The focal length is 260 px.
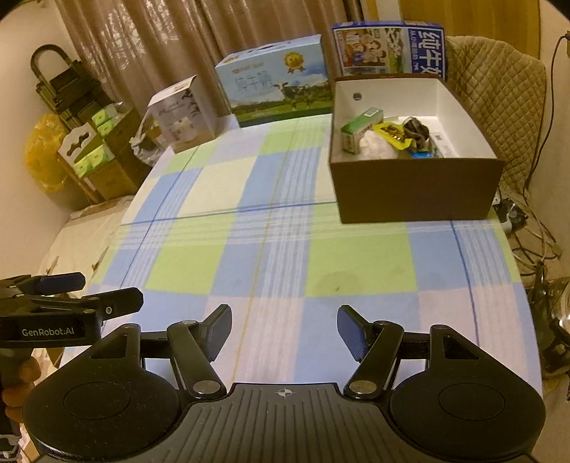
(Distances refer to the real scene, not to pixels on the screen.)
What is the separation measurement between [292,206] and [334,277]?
160 millimetres

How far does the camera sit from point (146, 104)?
1.528 meters

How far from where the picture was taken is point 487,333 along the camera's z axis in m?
0.239

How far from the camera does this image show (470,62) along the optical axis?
461 millimetres

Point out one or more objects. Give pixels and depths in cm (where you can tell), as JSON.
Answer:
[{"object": "green carton", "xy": [360, 130], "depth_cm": 46.4}, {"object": "checked tablecloth", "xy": [271, 242], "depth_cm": 42.1}, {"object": "quilted chair", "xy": [499, 103]}, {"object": "yellow packet", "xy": [392, 134], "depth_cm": 42.9}, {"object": "white crumpled bag", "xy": [378, 146], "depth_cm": 40.7}]

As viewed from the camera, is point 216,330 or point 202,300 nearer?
point 216,330

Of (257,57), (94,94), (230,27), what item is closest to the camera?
(257,57)

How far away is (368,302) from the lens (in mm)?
317

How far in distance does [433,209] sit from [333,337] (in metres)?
0.228

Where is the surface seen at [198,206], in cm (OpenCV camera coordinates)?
(-17.9, -8.6, 53.3)

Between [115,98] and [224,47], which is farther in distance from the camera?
[115,98]

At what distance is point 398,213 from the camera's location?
0.361 m

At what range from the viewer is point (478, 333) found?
0.244m

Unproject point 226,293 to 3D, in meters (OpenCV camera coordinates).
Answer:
(-0.085, 0.068, 0.382)

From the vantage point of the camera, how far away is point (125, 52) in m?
1.179

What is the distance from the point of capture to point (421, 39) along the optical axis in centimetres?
42.2

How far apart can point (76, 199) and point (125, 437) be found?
1881 millimetres

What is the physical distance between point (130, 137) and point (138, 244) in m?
1.020
